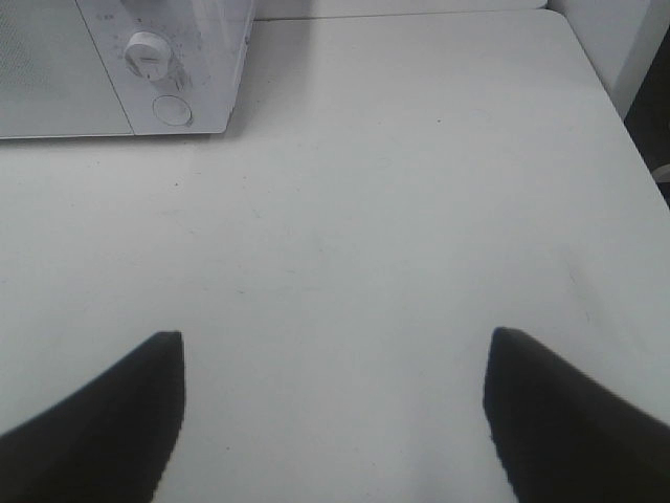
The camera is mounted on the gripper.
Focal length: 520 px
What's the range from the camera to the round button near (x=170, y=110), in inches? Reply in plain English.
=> In camera coordinates, the round button near (x=170, y=110) has a depth of 20 in.
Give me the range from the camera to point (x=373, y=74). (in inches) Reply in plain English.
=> Seen from the camera, point (x=373, y=74) lies at a depth of 24 in.
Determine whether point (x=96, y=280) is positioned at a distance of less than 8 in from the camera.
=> No
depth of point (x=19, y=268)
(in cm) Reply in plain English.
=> The distance between the lens and point (x=19, y=268) is 45 cm.
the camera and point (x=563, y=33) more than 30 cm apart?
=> Yes
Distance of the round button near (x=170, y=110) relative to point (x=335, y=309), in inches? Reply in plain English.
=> As the crow flies, point (x=335, y=309) to the round button near (x=170, y=110) is 10 in.
